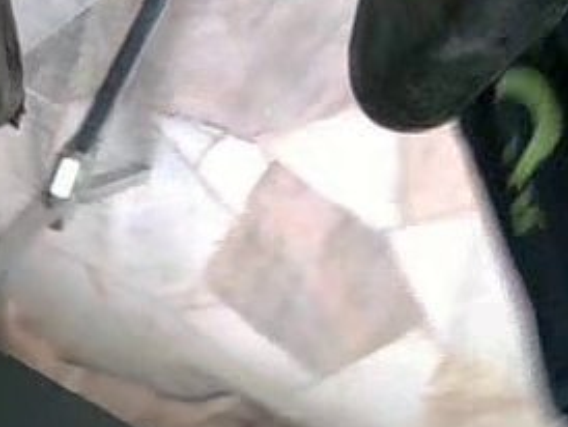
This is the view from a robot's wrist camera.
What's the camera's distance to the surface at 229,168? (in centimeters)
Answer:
101 centimeters
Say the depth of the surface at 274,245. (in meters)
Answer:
1.06 meters
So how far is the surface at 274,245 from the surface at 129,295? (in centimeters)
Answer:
25 centimeters
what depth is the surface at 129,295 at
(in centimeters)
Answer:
117 centimeters
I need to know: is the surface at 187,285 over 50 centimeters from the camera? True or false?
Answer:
True
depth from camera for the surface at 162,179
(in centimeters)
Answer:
104 centimeters
